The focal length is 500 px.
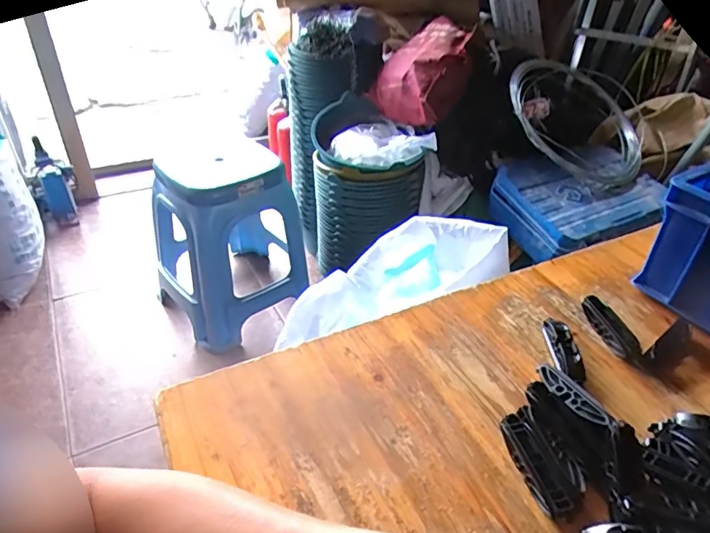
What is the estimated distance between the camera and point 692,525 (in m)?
0.304

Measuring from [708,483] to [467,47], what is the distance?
129.6 cm

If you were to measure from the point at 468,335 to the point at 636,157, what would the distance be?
4.035 feet

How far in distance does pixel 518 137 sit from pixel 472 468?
1.290m

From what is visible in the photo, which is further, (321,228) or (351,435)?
(321,228)

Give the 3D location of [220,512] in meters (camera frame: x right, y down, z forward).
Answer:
(-0.073, 0.133, 0.273)

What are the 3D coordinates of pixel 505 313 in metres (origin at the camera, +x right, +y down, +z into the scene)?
(0.151, 0.047, 0.505)

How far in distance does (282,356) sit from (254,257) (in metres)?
1.585

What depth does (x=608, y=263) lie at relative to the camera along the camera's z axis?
57.8 cm

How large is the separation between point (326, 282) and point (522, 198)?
30.08 inches

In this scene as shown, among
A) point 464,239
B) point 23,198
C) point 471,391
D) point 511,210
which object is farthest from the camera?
point 23,198

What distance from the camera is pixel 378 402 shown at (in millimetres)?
413

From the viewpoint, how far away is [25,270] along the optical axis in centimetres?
175.2

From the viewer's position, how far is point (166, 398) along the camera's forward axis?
0.410 m

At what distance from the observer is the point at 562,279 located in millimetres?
552

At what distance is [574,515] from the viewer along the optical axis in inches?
12.89

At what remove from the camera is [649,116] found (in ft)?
5.487

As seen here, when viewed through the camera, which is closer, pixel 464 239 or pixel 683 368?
pixel 683 368

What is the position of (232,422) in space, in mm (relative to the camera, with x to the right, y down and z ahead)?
(-96, 123, 397)

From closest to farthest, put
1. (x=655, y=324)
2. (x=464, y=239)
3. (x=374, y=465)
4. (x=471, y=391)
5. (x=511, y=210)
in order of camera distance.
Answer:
(x=374, y=465) → (x=471, y=391) → (x=655, y=324) → (x=464, y=239) → (x=511, y=210)

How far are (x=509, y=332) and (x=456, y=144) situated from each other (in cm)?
100.7

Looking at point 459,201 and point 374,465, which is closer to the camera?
point 374,465

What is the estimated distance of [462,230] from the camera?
0.723 meters
